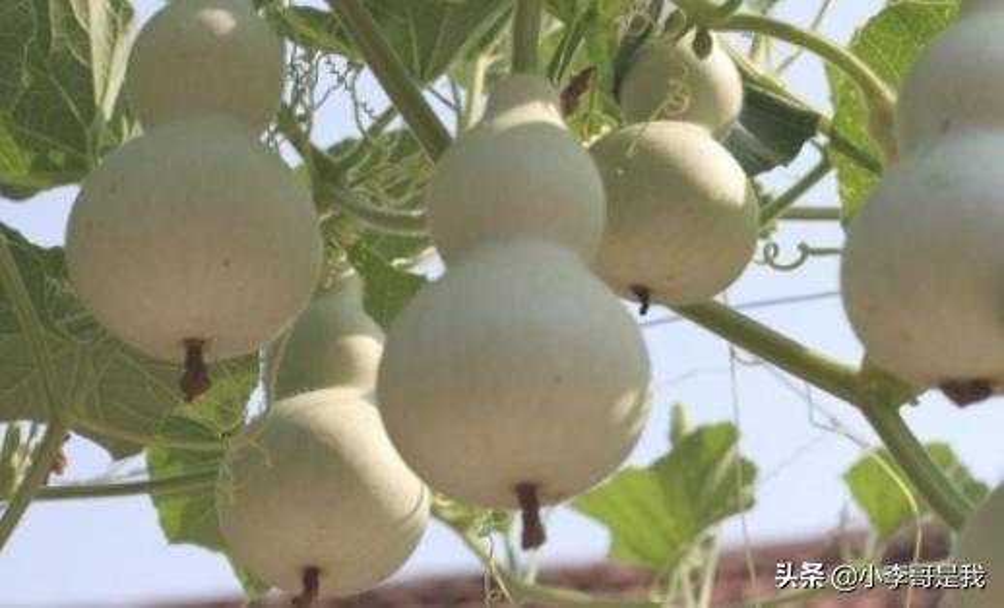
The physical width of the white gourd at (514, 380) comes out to 10 centimetres.
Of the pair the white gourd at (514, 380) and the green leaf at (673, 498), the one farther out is the green leaf.
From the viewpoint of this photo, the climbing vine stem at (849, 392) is 157 centimetres away.
